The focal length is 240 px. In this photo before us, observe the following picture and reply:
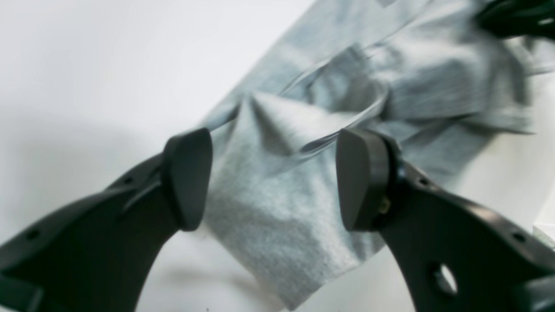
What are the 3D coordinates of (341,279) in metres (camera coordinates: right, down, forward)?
(0.061, 0.117, 0.226)

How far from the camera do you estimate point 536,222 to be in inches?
9.67

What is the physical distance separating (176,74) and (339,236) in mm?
210

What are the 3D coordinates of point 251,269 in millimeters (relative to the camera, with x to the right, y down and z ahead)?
(-24, 102, 215)

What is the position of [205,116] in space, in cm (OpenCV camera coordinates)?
(-6.7, -3.7, 22.3)

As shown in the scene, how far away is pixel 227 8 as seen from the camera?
0.743 ft

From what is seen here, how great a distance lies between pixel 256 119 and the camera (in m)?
0.221

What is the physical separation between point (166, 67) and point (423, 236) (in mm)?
234

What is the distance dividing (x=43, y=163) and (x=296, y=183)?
0.744 feet

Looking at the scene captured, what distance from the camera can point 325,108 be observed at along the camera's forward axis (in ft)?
0.739

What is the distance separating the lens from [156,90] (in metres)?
0.220

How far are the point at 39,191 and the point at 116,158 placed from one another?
0.242 ft

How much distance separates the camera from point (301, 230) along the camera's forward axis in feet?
0.693

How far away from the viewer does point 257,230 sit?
212mm

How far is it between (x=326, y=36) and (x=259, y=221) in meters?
0.186

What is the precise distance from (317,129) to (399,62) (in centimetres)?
9.9

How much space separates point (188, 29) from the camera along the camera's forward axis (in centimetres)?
22.3

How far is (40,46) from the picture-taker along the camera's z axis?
215 mm
